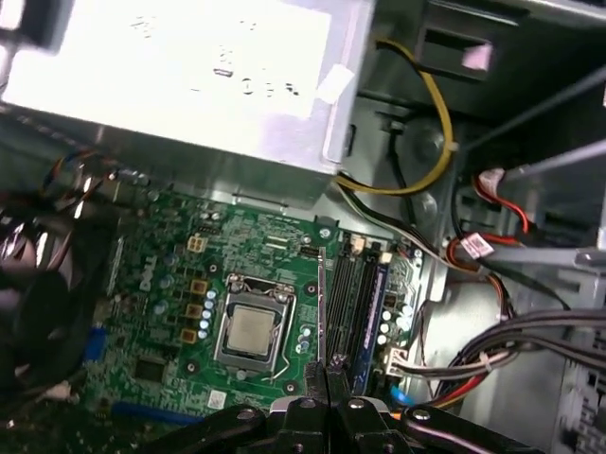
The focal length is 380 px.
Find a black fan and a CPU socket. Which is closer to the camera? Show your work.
Black fan: pixel (53, 254), depth ≈ 18.5 cm
CPU socket: pixel (258, 312), depth ≈ 27.5 cm
Comparison: 18.5 < 27.5
Closer: black fan
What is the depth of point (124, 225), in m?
0.279
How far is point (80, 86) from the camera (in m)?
0.141
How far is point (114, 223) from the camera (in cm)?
24.2
